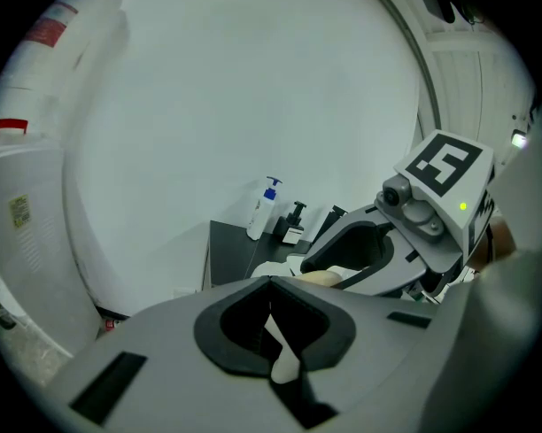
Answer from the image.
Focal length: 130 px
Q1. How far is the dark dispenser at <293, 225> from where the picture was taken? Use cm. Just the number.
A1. 39.9

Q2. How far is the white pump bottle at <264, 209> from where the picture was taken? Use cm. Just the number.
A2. 32.9

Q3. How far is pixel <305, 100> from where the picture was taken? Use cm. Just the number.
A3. 30.9

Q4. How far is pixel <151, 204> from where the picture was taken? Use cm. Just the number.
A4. 27.3

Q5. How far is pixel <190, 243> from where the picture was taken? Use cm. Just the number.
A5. 35.4

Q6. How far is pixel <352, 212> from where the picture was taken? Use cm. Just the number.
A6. 14.8

